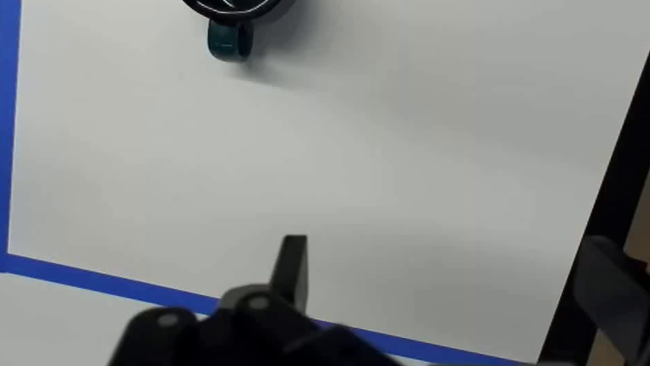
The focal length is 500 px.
Prompt: Is point [436, 172] less than 40 cm out from the lens?
Response: nope

Prompt: Please report the distance between the lens and point [344, 141]. [cm]
Response: 52.3 cm

Prompt: Need depth of point [100, 67] from the camera. [cm]
Response: 52.3 cm

Prompt: how far away is point [178, 59] from point [100, 67]
[cm]
Response: 8.1 cm

Prompt: How far away does point [178, 59] sit from the point where this was shot (cm)?
Response: 51.6 cm

